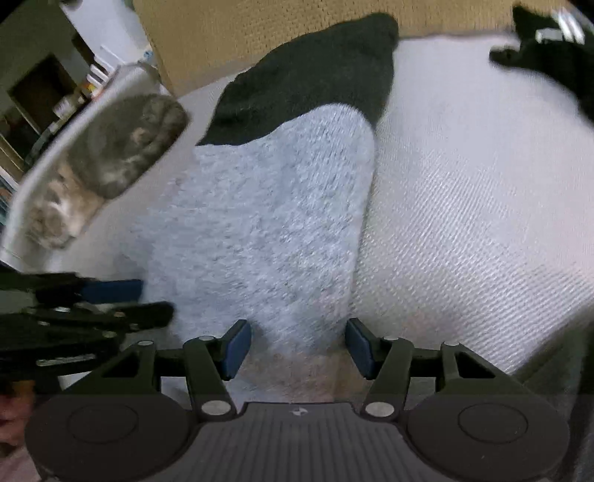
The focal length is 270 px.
farther target (the surface at (479, 413), the surface at (225, 96)) ... the surface at (225, 96)
est. distance the surface at (384, 168) to the surface at (138, 180) ... 402 mm
camera range to the surface at (138, 180) ... 400 mm
nearest to cam (the surface at (384, 168)|the surface at (493, 253)) ... the surface at (493, 253)
the surface at (401, 86) depth (from camera) ... 258 mm
distance between the surface at (225, 96) and the surface at (245, 44) ... 405 mm
the surface at (245, 44) depth estimate ... 516 mm
